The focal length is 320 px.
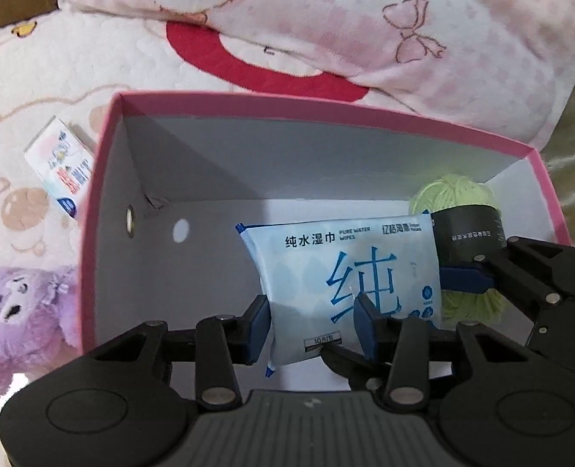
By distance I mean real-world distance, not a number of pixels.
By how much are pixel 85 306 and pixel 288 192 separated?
0.527 feet

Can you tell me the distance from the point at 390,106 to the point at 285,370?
0.860 feet

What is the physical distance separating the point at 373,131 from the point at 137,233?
0.488 ft

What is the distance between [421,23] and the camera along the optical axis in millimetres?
226

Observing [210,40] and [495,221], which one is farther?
[210,40]

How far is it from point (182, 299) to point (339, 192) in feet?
0.436

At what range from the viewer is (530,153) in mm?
193

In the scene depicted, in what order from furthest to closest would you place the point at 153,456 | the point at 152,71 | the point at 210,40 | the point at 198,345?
the point at 210,40 > the point at 152,71 > the point at 198,345 > the point at 153,456

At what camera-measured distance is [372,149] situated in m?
0.180

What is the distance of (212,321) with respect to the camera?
0.329ft

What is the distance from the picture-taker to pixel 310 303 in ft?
0.473

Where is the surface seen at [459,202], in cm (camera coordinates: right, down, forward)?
(12.1, -2.2, 20.4)

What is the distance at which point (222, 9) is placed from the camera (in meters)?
0.245

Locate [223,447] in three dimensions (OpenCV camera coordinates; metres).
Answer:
(-0.012, 0.037, 0.047)

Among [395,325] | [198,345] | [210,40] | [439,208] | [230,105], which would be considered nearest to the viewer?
[198,345]

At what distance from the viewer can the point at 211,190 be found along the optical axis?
0.208 metres

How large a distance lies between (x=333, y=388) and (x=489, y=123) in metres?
0.303

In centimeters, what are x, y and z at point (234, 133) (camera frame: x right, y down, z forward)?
(-2.7, -4.9, 15.3)

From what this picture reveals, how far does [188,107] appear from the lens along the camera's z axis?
130 mm

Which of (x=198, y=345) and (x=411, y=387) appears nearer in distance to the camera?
(x=411, y=387)

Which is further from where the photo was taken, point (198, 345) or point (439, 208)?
point (439, 208)

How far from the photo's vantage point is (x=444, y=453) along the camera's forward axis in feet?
0.136

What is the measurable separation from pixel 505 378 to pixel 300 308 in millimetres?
97
